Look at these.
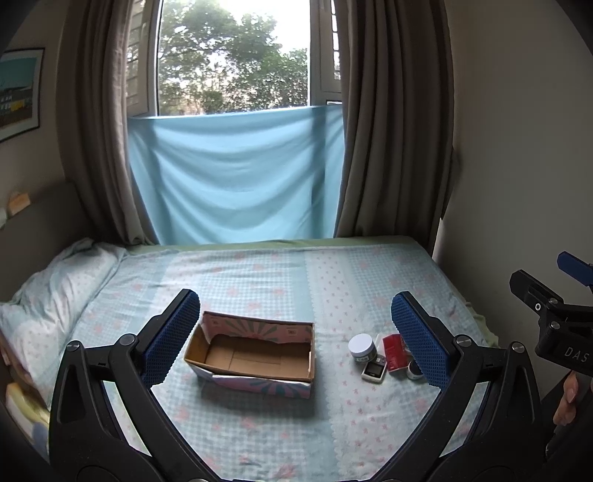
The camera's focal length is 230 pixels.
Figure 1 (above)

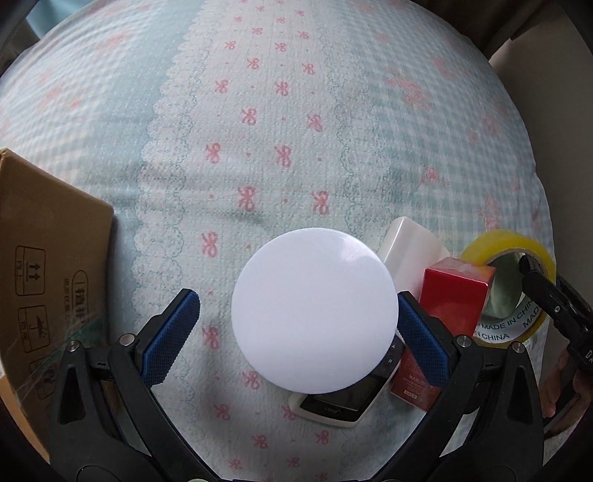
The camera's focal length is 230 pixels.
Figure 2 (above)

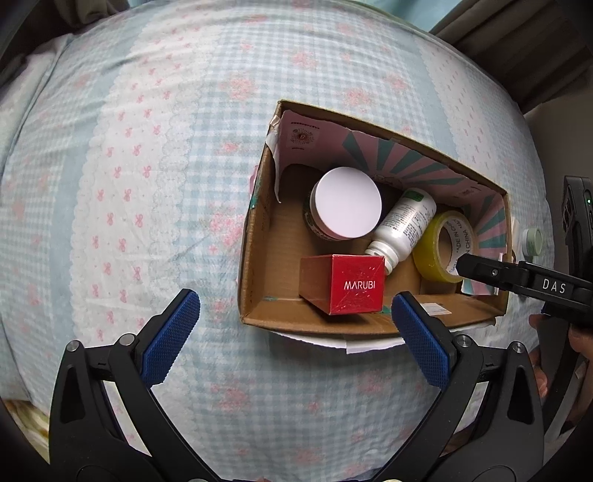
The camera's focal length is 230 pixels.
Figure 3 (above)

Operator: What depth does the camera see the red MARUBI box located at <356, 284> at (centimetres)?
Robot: Around 14.8 cm.
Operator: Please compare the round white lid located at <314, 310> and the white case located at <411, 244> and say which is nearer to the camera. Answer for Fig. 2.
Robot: The round white lid.
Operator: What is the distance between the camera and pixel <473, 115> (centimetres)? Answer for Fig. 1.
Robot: Around 69.6 cm.
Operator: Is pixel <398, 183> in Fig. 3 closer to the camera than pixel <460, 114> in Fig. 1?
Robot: Yes.
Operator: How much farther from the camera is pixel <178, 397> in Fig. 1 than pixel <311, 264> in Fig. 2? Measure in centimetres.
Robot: 32.6 cm.
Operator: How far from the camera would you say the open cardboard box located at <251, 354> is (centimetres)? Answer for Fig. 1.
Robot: Around 56.9 cm.
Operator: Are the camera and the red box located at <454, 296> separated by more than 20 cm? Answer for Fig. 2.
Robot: No.
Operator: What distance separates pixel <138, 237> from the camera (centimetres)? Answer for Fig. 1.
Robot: Around 104.5 cm.
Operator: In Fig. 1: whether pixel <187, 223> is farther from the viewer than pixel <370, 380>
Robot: Yes.
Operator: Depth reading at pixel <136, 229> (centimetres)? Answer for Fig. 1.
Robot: Around 101.4 cm.
